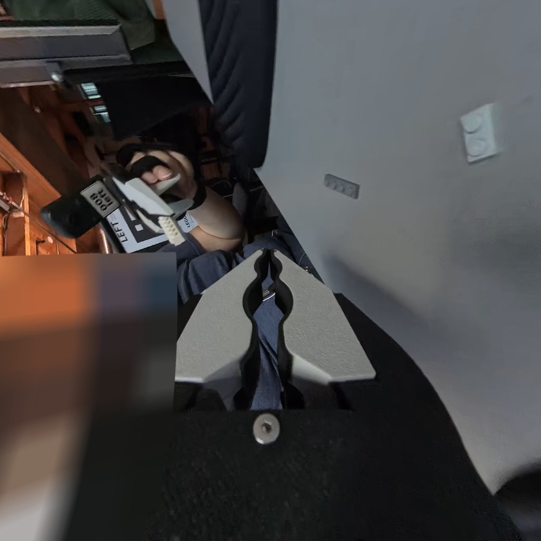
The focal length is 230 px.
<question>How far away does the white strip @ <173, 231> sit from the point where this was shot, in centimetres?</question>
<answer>The white strip @ <173, 231> sits 20.8 cm from the camera.</answer>
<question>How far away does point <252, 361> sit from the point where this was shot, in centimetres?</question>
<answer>Point <252, 361> sits 7.2 cm from the camera.</answer>
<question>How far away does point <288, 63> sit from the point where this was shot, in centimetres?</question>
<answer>Point <288, 63> sits 15.9 cm from the camera.</answer>
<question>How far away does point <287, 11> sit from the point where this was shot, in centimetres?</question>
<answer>Point <287, 11> sits 14.2 cm from the camera.</answer>
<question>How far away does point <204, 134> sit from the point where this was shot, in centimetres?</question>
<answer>Point <204, 134> sits 270.9 cm from the camera.</answer>
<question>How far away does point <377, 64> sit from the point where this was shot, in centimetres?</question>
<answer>Point <377, 64> sits 10.4 cm from the camera.</answer>
